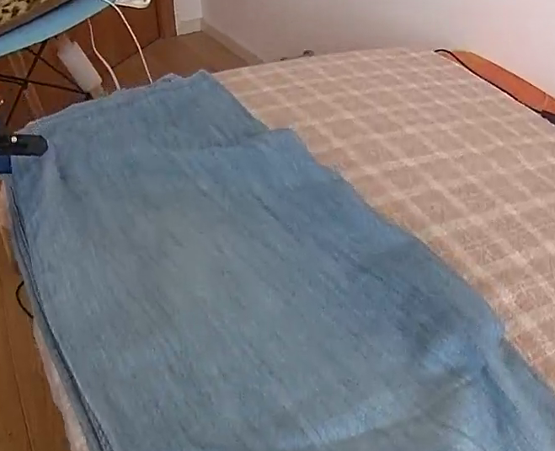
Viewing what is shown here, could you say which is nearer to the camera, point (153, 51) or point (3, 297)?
point (3, 297)

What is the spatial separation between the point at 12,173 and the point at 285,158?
0.850 feet

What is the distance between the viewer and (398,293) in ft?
1.02

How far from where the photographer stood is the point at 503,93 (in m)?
0.61

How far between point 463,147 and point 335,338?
276 mm

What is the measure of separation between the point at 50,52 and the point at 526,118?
0.87 meters

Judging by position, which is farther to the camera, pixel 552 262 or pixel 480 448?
pixel 552 262

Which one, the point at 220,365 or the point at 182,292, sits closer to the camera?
the point at 220,365

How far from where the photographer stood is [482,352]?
27.7 cm

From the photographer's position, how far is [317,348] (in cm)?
28.2

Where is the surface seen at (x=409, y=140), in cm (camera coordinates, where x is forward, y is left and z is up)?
(47.9, -12.2, 8.5)

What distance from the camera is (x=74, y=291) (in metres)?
0.32

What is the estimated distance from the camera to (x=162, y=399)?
0.26 meters

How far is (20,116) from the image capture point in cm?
119.5

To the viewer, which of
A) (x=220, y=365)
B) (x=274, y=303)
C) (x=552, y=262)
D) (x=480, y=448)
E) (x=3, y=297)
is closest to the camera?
(x=480, y=448)

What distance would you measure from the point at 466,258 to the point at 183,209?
205 millimetres

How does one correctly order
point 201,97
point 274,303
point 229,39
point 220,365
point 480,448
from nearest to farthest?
point 480,448
point 220,365
point 274,303
point 201,97
point 229,39

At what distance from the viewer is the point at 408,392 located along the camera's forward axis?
0.26 metres

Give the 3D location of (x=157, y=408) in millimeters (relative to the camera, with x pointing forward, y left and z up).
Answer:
(251, 62, -92)

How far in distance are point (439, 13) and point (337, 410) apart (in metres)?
0.75

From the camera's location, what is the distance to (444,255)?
1.157ft

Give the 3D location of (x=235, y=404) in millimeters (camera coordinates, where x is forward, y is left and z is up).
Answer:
(253, 22, -90)

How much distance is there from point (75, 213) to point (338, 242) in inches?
7.94
